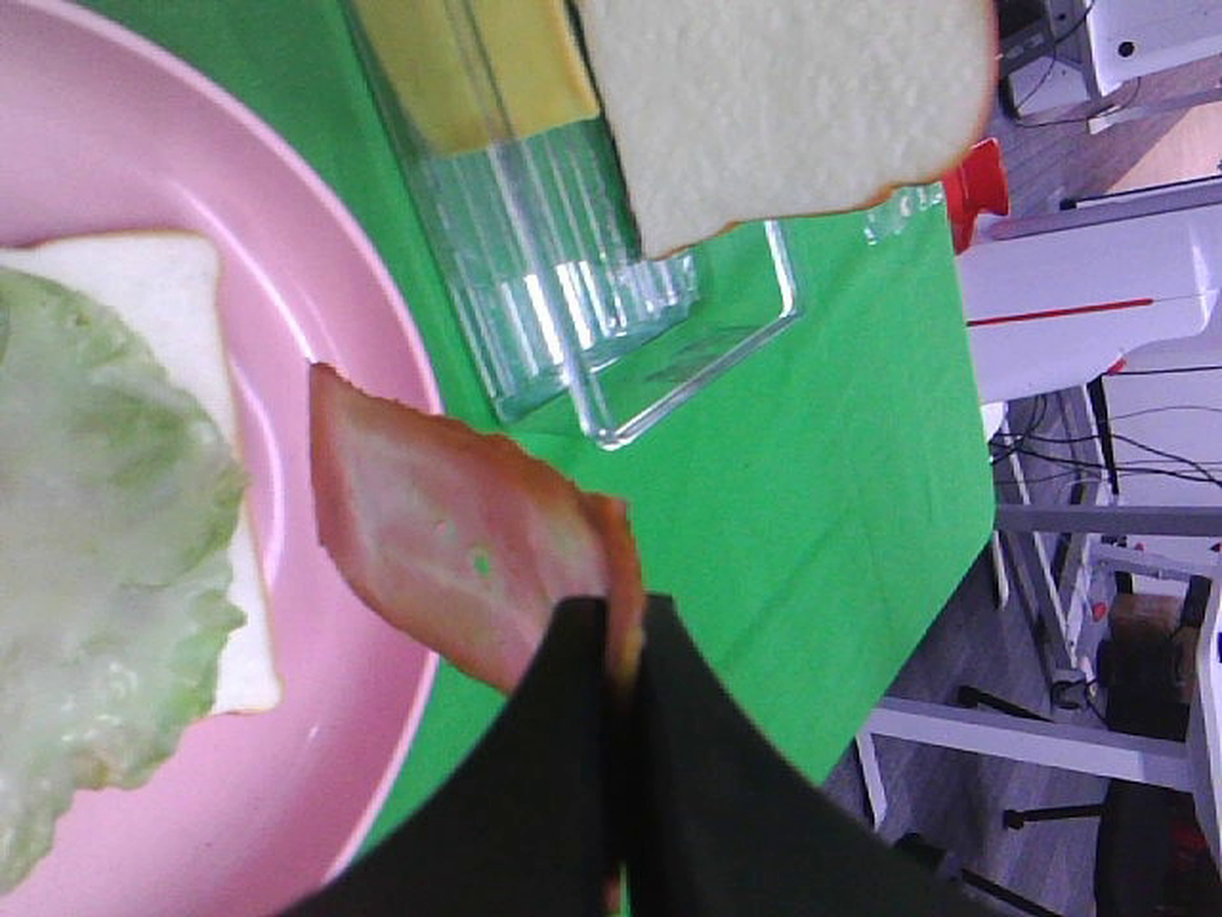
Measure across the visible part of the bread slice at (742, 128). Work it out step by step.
Actual span ~ 12.6 cm
Edges: (611, 128), (980, 128)
Span in pixels = 980 - 611 = 369 px
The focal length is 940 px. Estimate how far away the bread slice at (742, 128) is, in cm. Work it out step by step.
Distance = focal length * actual span / span in pixels = 940 * 12.6 / 369 = 32.1 cm
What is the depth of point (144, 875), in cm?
20.2
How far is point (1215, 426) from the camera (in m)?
3.004
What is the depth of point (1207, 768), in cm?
149.9
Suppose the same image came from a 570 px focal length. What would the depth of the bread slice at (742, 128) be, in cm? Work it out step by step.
Distance = focal length * actual span / span in pixels = 570 * 12.6 / 369 = 19.5 cm
